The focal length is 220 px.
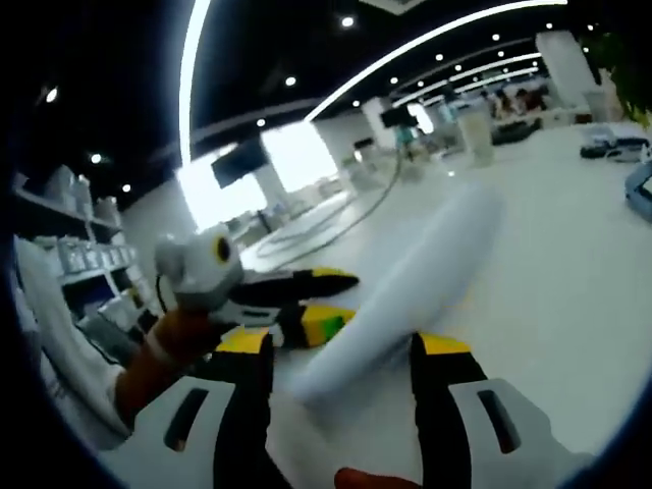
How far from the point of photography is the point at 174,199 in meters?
3.480

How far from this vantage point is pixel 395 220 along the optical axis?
1.204 ft

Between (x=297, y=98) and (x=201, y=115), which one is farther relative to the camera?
(x=297, y=98)

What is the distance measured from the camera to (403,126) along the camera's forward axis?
12.525ft

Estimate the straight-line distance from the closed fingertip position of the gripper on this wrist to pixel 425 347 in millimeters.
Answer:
53

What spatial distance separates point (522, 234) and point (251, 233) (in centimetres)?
249.2

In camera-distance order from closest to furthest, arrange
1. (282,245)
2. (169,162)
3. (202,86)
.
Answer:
(282,245) → (202,86) → (169,162)

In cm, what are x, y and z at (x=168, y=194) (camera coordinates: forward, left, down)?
(340.2, 357.5, -89.5)

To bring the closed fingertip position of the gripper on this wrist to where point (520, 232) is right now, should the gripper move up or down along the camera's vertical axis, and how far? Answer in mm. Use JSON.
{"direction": "up", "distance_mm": 60}

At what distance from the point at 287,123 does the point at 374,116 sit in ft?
8.091

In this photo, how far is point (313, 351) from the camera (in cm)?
16.1

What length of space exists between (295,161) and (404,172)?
15.515 ft

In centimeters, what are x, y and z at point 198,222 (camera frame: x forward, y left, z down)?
(373.4, 290.0, -29.5)

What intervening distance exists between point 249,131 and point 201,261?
5144mm

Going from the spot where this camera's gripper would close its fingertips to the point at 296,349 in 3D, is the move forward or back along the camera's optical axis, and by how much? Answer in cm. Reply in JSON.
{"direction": "forward", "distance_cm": 4.3}

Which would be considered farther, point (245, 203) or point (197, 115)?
point (245, 203)

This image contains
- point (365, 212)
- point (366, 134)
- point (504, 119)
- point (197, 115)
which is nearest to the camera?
point (365, 212)

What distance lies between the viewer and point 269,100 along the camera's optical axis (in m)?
3.687

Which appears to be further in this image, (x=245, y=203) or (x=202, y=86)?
(x=245, y=203)

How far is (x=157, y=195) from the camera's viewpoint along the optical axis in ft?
10.672

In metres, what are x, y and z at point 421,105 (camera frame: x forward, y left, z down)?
(4.886, -2.234, -3.636)

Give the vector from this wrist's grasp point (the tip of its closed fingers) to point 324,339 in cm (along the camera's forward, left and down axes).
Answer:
(3.2, 2.4, 2.7)

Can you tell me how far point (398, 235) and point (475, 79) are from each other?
6497 millimetres

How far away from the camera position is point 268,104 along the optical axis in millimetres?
3829

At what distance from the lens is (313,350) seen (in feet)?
0.532

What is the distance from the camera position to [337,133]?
17.654 ft

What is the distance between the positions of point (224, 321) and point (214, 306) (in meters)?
0.020
